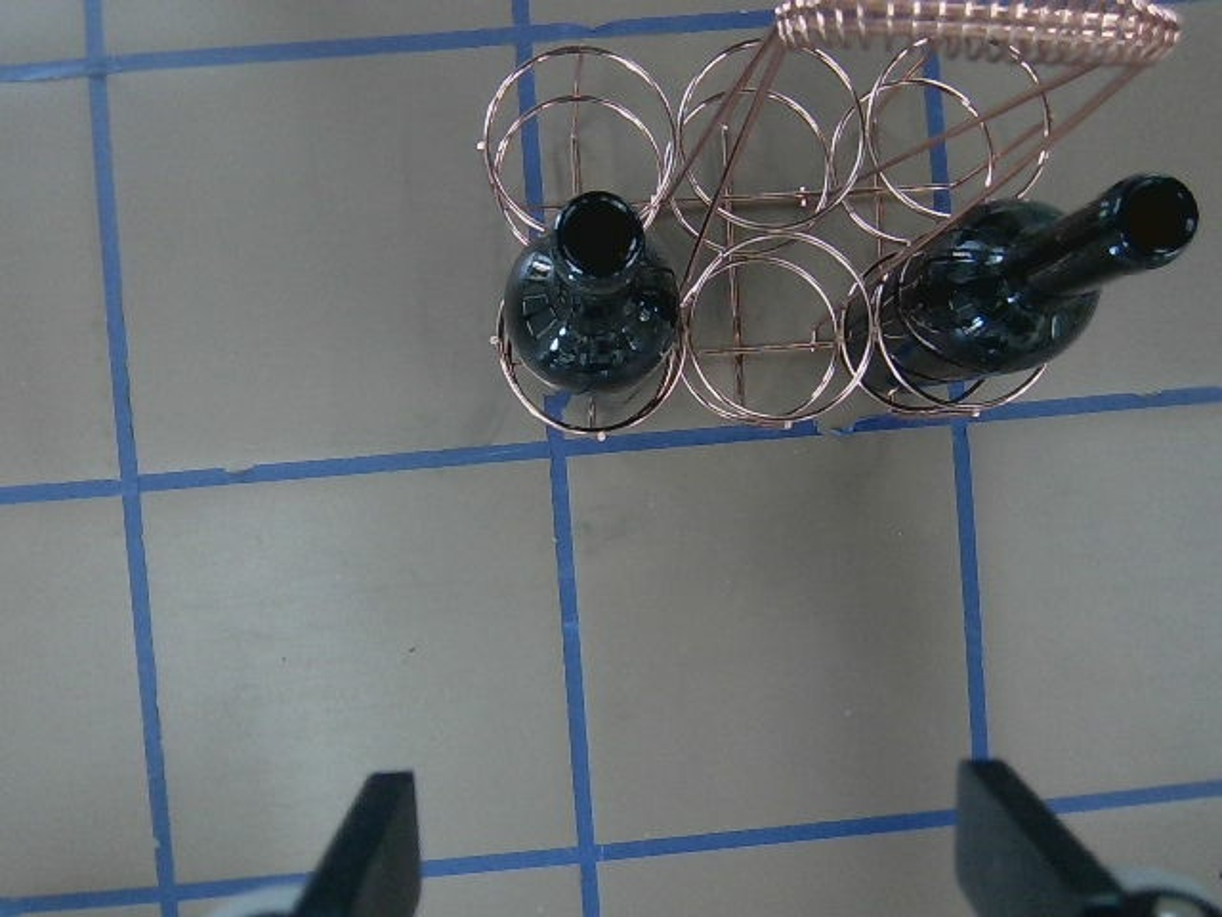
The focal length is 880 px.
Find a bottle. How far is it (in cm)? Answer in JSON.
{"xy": [592, 291], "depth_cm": 26.3}
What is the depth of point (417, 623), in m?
0.51
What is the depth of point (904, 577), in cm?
52.2
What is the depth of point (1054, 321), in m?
0.34
